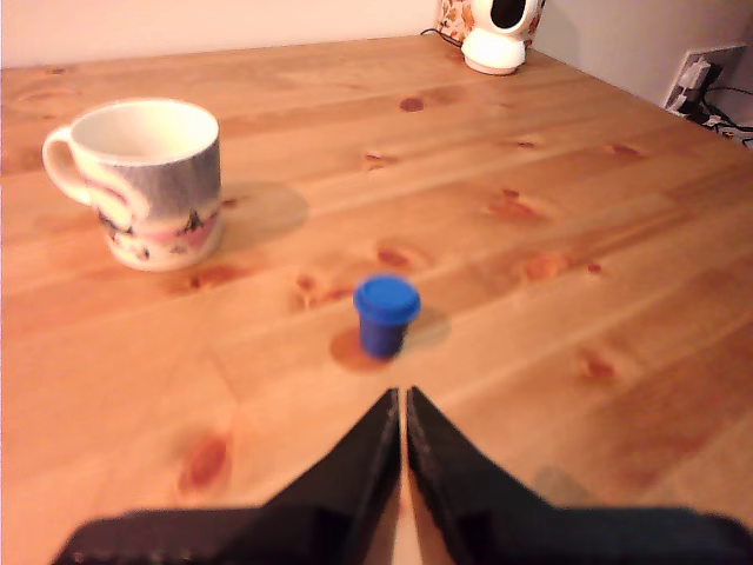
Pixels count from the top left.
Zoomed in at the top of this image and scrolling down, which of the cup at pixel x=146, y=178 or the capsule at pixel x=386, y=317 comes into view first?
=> The cup.
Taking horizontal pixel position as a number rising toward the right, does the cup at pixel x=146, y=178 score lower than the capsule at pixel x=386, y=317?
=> Yes.
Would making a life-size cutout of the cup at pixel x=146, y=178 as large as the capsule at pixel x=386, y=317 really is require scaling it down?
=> Yes.
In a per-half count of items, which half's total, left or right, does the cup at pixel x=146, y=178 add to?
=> Left.
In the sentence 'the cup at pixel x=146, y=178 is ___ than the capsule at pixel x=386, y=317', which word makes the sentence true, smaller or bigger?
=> Bigger.
